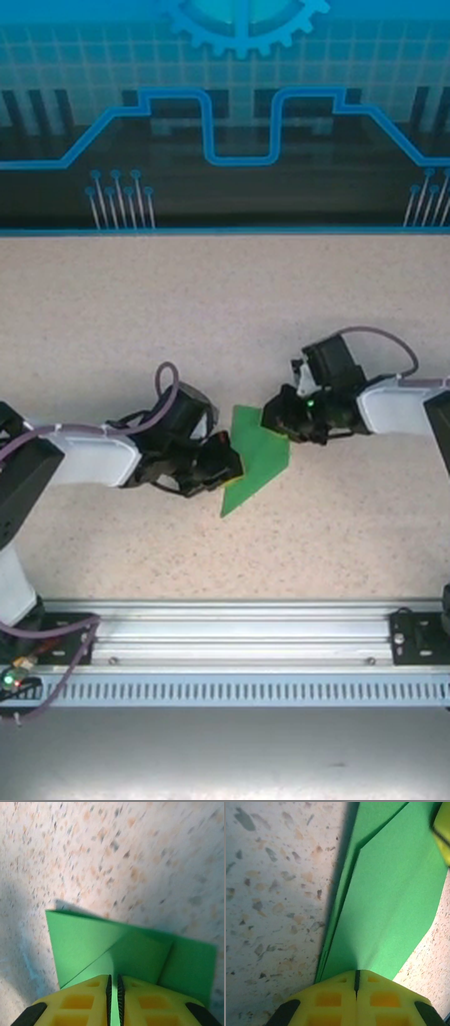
1. Align with the sheet located at (391, 904): left or right?
right
2. Estimate the camera's range to the sheet located at (391, 904). Answer in inches. No need to be exact. Digits only.
4
